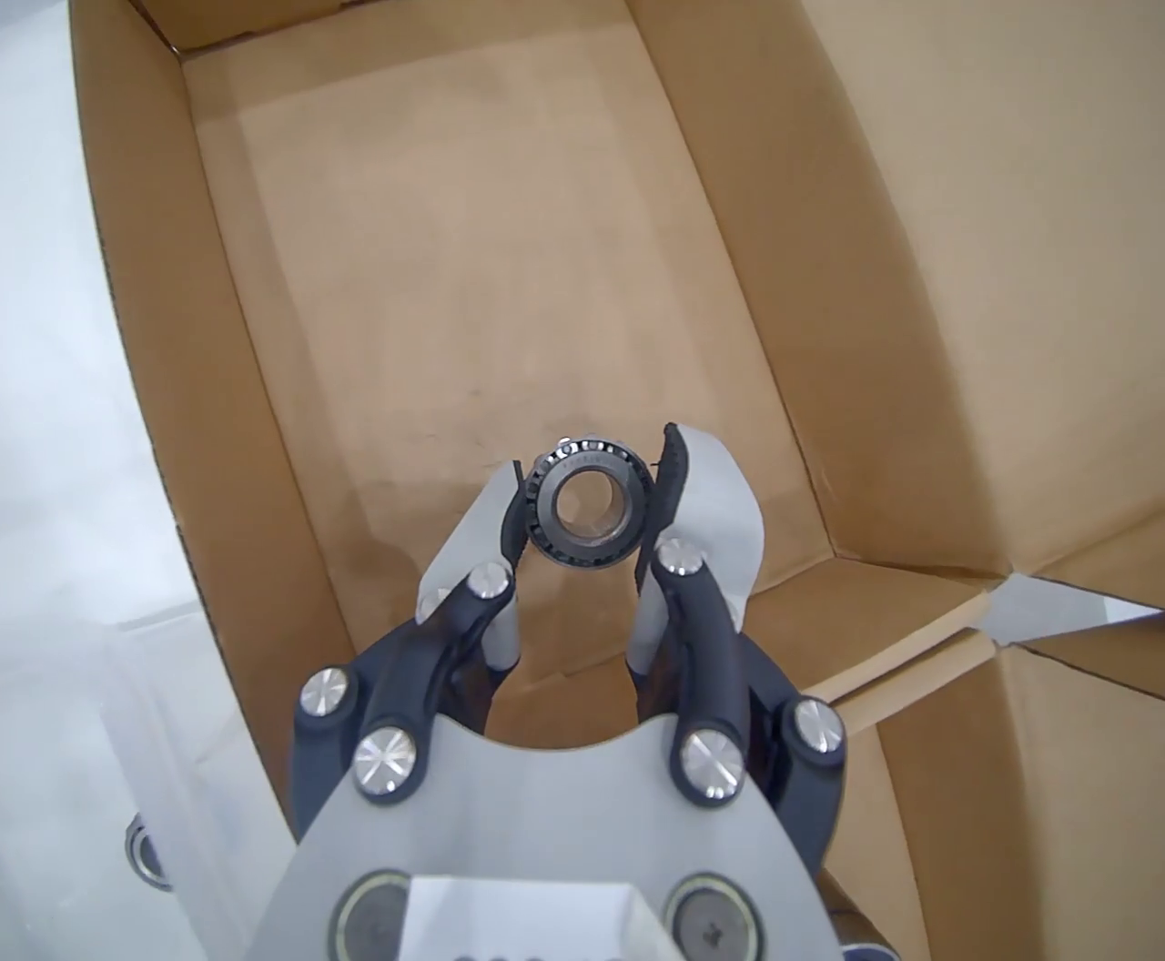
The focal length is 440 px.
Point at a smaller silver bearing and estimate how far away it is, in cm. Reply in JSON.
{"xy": [616, 539], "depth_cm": 11.7}
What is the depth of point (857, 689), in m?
0.117
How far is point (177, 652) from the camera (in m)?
0.159
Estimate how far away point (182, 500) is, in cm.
10.8
